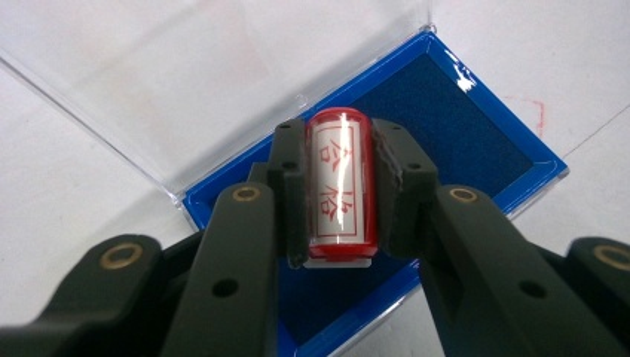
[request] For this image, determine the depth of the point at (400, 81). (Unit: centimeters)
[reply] 14.2 cm
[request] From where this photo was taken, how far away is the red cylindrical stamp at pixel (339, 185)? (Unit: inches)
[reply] 4.0 in
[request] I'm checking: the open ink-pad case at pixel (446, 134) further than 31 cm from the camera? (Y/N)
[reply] N
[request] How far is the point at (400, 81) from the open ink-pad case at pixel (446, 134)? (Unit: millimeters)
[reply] 31 mm
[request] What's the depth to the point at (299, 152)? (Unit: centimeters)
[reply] 9.3 cm
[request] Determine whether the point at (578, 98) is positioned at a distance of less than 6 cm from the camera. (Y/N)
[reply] N
